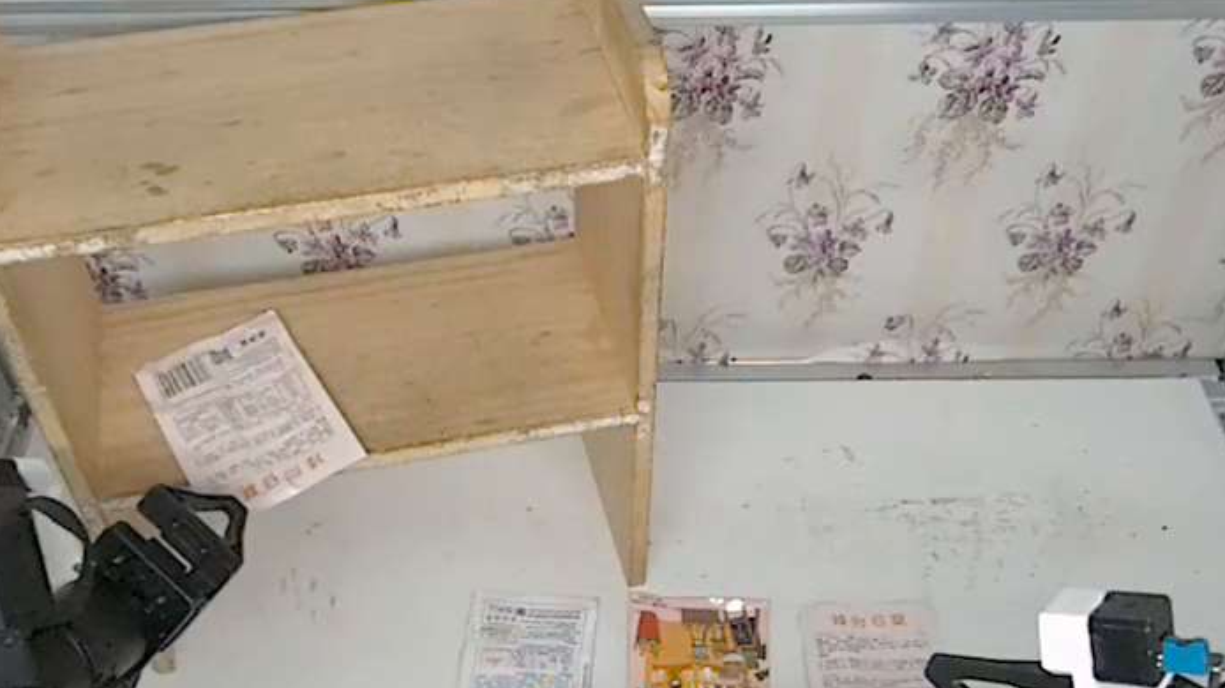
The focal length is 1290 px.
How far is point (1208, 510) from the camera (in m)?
1.148
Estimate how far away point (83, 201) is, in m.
0.719
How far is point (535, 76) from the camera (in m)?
0.803
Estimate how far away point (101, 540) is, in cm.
70.1
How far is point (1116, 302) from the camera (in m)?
1.237
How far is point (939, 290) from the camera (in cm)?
121.5
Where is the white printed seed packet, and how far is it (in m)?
(528, 660), 1.022 m
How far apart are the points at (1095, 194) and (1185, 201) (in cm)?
8.2
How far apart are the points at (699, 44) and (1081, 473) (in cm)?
51.0
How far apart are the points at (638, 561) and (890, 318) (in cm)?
38.5
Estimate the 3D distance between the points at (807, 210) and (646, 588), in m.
0.373
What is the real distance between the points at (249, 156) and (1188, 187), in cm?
82.3
